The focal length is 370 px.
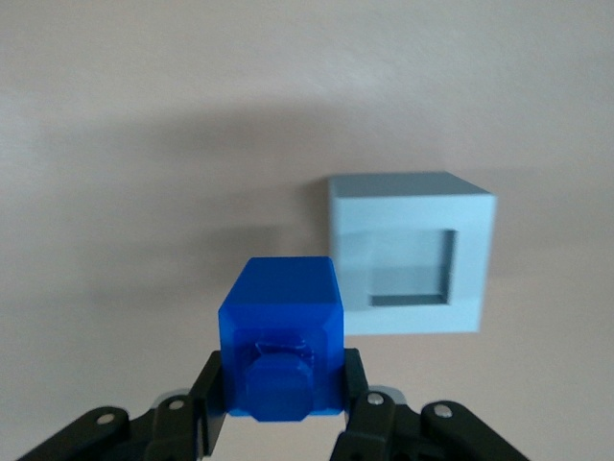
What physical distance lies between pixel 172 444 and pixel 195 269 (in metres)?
0.232

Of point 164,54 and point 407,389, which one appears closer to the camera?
point 164,54

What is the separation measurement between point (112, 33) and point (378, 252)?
23.4cm

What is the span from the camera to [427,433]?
9.7 centimetres

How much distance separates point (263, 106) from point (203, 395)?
0.210m

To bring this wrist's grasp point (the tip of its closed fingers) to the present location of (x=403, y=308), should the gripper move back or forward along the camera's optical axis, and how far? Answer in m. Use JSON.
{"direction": "forward", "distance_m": 0.076}

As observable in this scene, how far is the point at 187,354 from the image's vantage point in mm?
331

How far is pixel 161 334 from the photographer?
32.4cm

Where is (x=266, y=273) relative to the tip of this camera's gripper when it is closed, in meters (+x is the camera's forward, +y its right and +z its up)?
(0.023, -0.012, 0.033)

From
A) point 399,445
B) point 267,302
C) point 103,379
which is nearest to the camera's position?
point 399,445

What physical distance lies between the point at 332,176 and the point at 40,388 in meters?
0.333

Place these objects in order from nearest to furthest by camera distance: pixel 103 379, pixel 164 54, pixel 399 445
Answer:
pixel 399 445, pixel 164 54, pixel 103 379

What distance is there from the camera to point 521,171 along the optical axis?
28.3cm

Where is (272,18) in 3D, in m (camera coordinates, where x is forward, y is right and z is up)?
(0.250, -0.026, 0.145)

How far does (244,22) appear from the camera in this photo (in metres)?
0.251

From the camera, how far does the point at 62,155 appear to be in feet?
0.908

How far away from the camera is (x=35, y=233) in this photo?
0.296m

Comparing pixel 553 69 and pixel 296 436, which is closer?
pixel 553 69

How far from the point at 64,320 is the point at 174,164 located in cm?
17.4

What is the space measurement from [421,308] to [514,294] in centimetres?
13.5

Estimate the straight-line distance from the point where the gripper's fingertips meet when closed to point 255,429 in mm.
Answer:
249

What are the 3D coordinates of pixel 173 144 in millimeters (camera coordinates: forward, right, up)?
(275, -103, 65)

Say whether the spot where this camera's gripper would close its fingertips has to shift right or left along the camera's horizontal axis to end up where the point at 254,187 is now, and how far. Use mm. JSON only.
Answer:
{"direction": "left", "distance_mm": 34}

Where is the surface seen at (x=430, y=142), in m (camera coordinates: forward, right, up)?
(0.276, 0.089, 0.066)

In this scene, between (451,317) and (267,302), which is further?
(451,317)

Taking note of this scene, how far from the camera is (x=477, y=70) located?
26.1 cm

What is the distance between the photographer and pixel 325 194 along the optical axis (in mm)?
287
